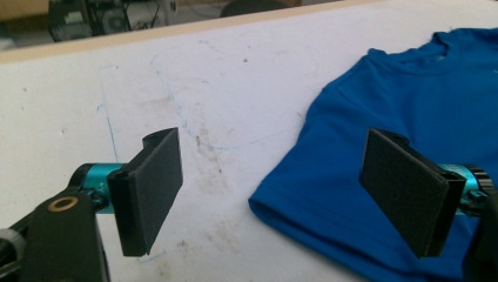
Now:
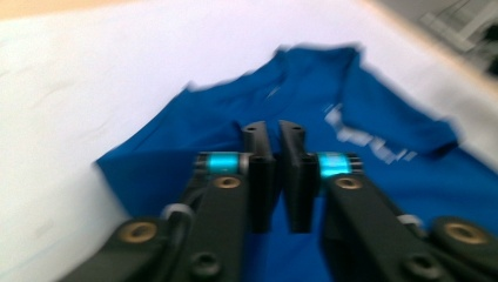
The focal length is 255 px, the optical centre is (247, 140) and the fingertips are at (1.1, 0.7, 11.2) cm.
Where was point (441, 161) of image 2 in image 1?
out of view
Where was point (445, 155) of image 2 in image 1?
out of view
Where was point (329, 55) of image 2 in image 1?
[492, 34]
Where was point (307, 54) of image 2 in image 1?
[469, 33]
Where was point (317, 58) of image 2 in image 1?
[478, 37]
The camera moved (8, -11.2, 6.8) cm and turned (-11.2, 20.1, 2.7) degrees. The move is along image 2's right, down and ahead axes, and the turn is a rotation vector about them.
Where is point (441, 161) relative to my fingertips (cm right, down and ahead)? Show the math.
Match in image 1: out of view, so can't triangulate
Depth ≈ 25.6 cm
Right of the camera ≈ 19.6 cm
Down from the camera ≈ 2.2 cm
From the fingertips = (right, down, depth) − fingertips = (19.6, 2.2, 25.6) − (1.1, 0.7, 11.2) = (18.5, 1.5, 14.4) cm
Would closing now pinch that exact spot? no
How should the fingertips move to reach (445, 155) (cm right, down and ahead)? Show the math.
Match in image 1: out of view, so can't triangulate
Depth ≈ 26.0 cm
Right of the camera ≈ 20.4 cm
Down from the camera ≈ 1.6 cm
From the fingertips = (right, down, depth) − fingertips = (20.4, 1.6, 26.0) − (1.1, 0.7, 11.2) = (19.3, 0.9, 14.8) cm
Would closing now pinch that exact spot? no
